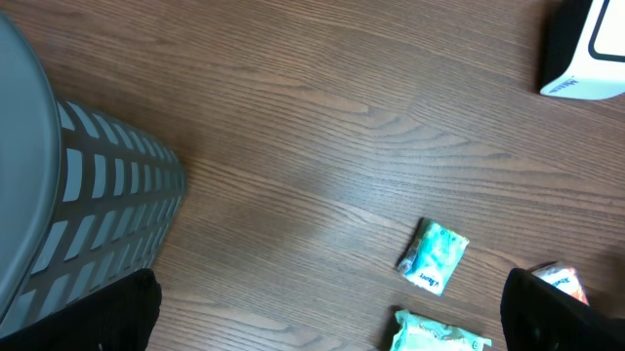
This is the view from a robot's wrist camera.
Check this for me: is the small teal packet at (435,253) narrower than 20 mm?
No.

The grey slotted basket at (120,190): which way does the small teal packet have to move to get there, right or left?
Left.

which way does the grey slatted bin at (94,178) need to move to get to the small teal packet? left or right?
Right.

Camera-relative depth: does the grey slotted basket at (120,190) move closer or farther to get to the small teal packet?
Farther.

